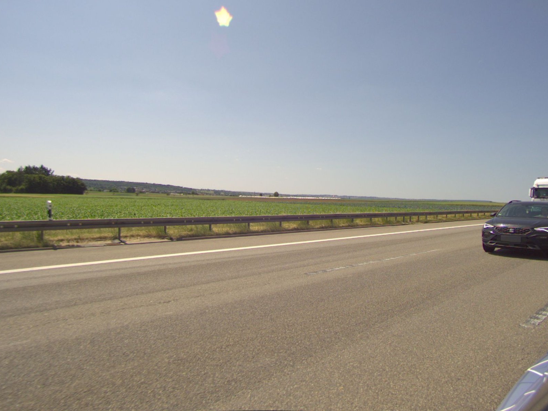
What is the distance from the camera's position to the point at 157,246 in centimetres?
1098

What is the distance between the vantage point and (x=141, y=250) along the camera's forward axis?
10011 millimetres

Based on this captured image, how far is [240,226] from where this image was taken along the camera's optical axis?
1538 centimetres

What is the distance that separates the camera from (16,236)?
1026 centimetres

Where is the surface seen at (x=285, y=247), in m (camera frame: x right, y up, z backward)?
(0.38, -1.32, -11.21)

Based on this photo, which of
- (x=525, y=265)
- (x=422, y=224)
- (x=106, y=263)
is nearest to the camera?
(x=106, y=263)

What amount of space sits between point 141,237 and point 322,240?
6.84 meters

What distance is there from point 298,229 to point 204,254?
8.13 metres

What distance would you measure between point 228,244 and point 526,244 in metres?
8.97

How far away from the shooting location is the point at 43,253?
9.08 m

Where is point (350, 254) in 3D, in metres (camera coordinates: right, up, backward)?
(2.19, -1.34, -9.80)

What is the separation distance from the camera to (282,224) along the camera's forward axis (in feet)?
62.3

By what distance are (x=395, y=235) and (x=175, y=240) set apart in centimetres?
975

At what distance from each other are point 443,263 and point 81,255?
30.6 ft

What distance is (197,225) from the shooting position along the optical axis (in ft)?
46.5

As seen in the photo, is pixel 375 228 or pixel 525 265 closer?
pixel 525 265

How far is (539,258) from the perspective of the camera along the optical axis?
9.50 meters

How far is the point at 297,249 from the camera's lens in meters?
10.6

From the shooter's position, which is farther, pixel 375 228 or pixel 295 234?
pixel 375 228

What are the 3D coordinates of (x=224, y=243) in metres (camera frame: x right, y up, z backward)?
(-1.73, -1.27, -11.87)

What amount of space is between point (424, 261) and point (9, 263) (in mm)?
9864

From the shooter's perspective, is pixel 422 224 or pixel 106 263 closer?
pixel 106 263

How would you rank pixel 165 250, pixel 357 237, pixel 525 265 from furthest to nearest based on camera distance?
pixel 357 237
pixel 165 250
pixel 525 265
